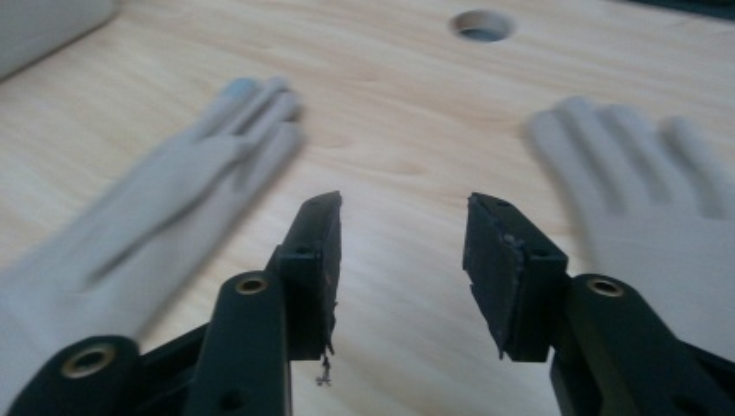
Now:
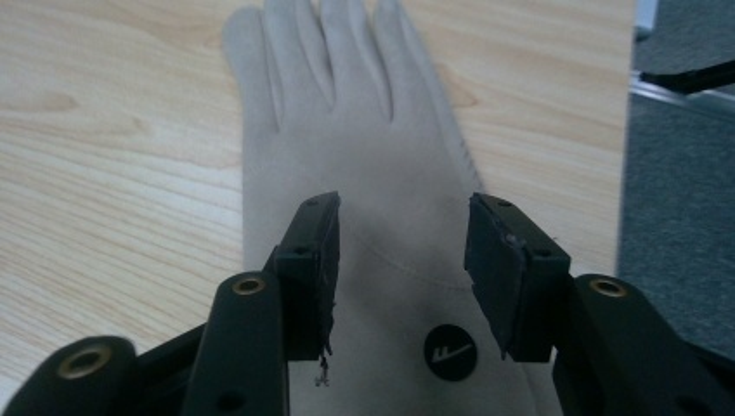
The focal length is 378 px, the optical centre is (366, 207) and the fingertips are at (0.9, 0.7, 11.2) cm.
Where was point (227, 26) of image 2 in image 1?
[533, 124]
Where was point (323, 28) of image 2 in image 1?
[629, 135]
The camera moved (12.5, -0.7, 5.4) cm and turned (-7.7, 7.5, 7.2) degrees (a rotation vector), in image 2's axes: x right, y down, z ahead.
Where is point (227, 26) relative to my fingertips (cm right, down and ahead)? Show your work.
Same point in image 1: (533, 124)
Lens distortion: small
With the camera's turn undone = (533, 124) rotated by (7.7, -7.5, -7.2) degrees = (468, 57)
Disparity in x = 468 - 227 = 241 px
Pixels from centre = 468 - 366 = 102 px
Depth = (focal length × move right - pixels from centre × move ahead) / disparity = (378 × 12.5 - 102 × 5.4) / 241 = (4725 - 550.8) / 241 = 4174.2 / 241 = 17.3 cm
Right of the camera = (x - centre x) × depth / focal length = (227 - 366) × 17.3 / 378 = -6.4 cm
Down from the camera = (y - centre y) × depth / focal length = (26 - 207) × 17.3 / 378 = -8.3 cm
Offset = (right, down, depth) - fingertips = (-6.4, -8.3, 17.3) - (0.9, 0.7, 11.2) = (-7.3, -9.0, 6.1) cm
Would the fingertips close on that exact spot? no
